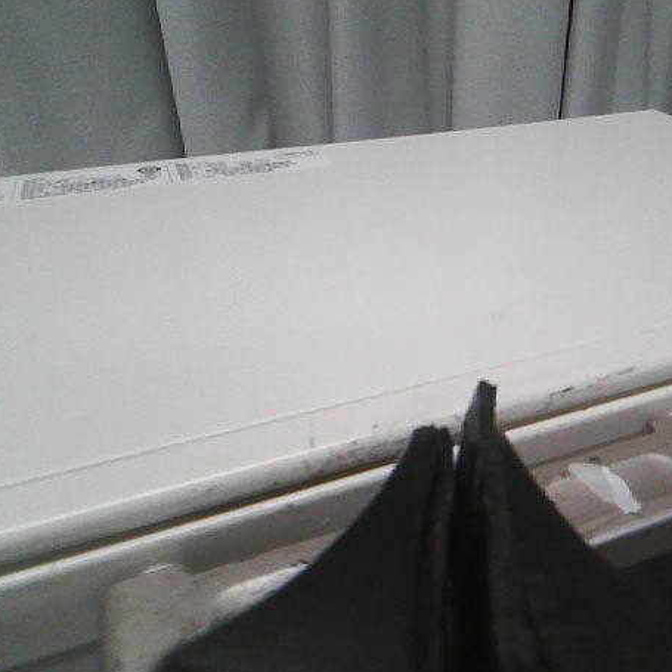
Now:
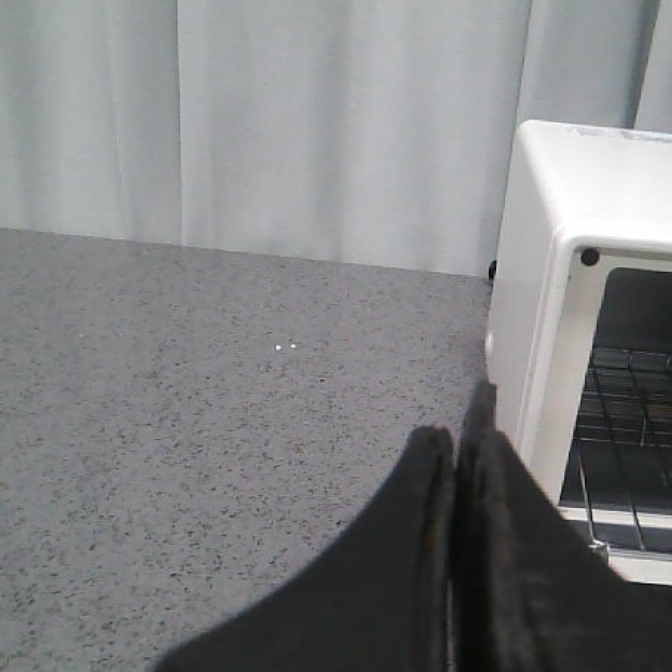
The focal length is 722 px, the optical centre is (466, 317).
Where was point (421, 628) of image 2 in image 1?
on the gripper
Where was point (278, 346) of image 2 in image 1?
out of view
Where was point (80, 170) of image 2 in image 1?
out of view
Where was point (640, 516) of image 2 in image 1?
out of view
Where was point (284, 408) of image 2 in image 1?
out of view
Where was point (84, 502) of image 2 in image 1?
out of view
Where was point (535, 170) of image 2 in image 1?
out of view
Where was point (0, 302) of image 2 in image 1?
out of view
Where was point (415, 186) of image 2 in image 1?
out of view
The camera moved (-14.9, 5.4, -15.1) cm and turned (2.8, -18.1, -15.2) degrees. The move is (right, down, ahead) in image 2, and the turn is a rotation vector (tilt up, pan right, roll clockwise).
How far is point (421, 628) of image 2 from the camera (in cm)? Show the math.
Same point in image 1: it moves with the camera, so can't triangulate
Estimated depth ~ 6.4 cm
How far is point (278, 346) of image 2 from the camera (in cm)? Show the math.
Same point in image 1: out of view, so can't triangulate
Estimated depth ~ 58.0 cm
